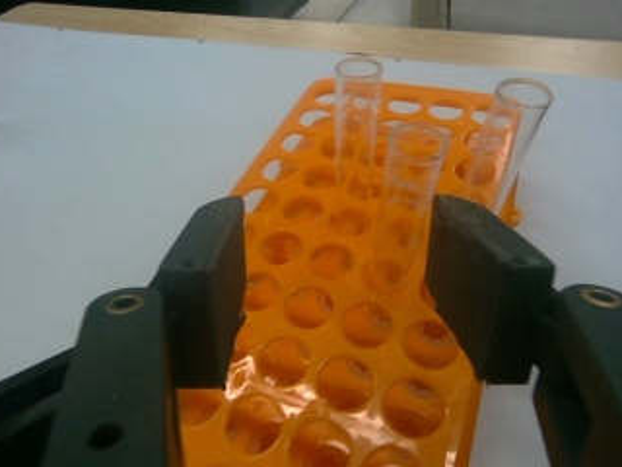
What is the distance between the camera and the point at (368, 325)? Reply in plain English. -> In camera coordinates, the point at (368, 325) has a depth of 15.1 cm.
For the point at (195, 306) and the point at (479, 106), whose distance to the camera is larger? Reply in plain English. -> When the point at (195, 306) and the point at (479, 106) are compared by camera distance, the farther is the point at (479, 106).
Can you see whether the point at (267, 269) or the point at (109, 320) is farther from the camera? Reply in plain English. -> Depth comparison of the point at (267, 269) and the point at (109, 320): the farther is the point at (267, 269).
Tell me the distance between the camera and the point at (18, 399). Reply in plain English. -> The scene depth at the point at (18, 399) is 6.5 cm.
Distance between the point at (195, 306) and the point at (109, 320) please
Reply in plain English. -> A straight line from the point at (195, 306) to the point at (109, 320) would be 1.4 cm long.
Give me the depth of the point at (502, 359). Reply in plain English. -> The camera's distance to the point at (502, 359) comes out to 7.9 cm.
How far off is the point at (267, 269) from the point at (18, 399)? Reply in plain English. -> Taking depth into account, the point at (18, 399) and the point at (267, 269) are 10.9 cm apart.
